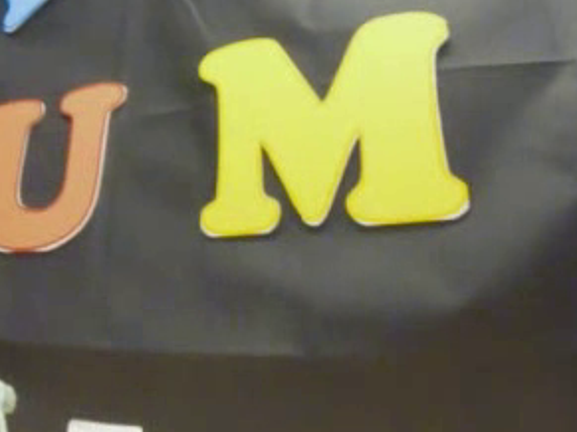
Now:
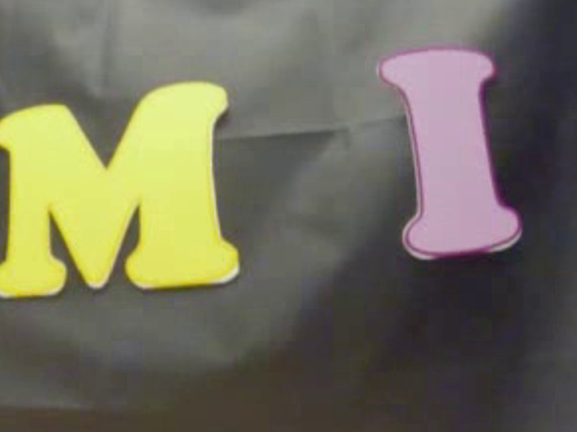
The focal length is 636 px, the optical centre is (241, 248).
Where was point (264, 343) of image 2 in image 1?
[495, 285]
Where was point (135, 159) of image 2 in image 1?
[353, 91]
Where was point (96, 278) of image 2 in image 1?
[313, 216]
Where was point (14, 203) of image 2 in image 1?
[224, 139]
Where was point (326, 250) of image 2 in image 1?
[563, 185]
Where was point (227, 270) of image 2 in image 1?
[456, 206]
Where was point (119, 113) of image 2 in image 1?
[334, 45]
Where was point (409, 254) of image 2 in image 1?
out of view
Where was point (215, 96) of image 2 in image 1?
[434, 25]
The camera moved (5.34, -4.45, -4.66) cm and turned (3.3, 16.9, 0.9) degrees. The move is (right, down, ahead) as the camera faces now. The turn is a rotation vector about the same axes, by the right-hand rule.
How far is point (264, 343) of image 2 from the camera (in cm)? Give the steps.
In image 1: (495, 285)
Lens distortion: too large to triangulate
Depth by eye ≈ 74.8 cm
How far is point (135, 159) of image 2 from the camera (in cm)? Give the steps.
In image 1: (353, 91)
Lens distortion: too large to triangulate
Depth by eye ≈ 84.1 cm
